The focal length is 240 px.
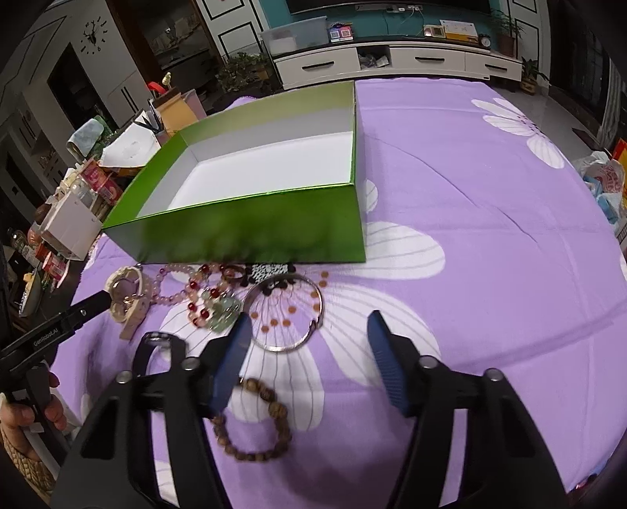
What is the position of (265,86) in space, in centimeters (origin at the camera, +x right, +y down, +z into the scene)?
(-34.7, -130.3, 151.4)

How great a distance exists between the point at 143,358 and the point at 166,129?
0.443m

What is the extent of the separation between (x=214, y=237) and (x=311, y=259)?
77mm

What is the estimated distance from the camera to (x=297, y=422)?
0.125 metres

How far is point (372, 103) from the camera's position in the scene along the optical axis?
0.337 m

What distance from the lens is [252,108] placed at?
0.894ft

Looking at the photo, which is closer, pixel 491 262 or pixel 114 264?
pixel 491 262

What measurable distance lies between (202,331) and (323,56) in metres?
1.860

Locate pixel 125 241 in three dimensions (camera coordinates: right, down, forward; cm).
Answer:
(-20.6, -1.4, 21.1)

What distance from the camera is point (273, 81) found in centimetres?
160.5

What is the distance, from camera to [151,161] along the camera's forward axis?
0.868 feet

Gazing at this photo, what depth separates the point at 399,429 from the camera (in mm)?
107

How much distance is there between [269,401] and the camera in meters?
0.134

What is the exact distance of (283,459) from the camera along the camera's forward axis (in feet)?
0.365

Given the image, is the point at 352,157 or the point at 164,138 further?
the point at 164,138

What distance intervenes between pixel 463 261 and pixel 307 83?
6.159 feet

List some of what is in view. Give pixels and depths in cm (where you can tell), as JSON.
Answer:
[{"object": "cream watch", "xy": [129, 301], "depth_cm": 20.5}, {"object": "wooden bead bracelet", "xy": [255, 426]}, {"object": "silver bangle", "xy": [285, 346]}, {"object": "dark strap", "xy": [151, 346], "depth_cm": 16.8}, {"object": "empty green box", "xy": [255, 234], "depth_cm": 16.6}]
